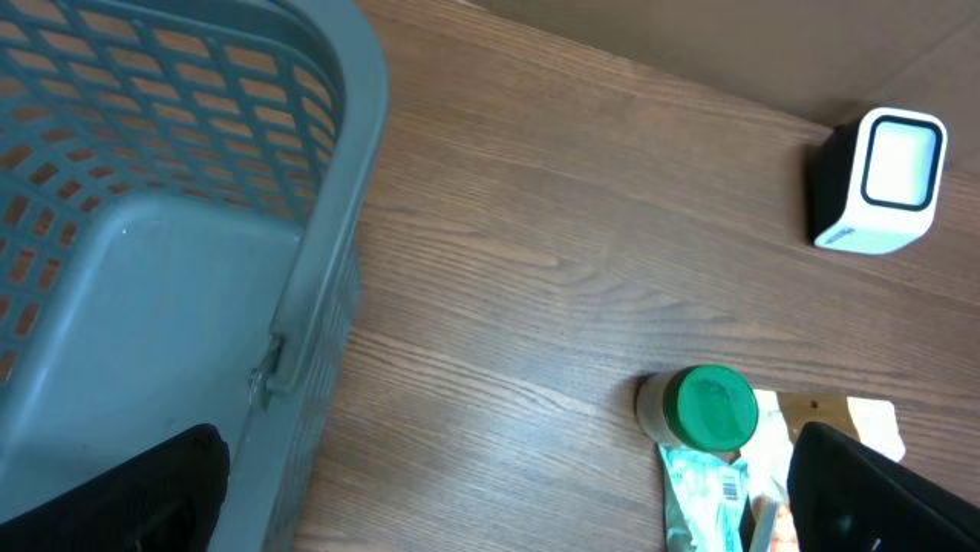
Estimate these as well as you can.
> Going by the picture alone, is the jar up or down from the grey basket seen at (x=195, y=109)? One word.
Down.
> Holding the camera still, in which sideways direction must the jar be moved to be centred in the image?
Left.
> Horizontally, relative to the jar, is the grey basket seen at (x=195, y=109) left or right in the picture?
Left.
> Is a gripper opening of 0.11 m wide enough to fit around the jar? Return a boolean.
True
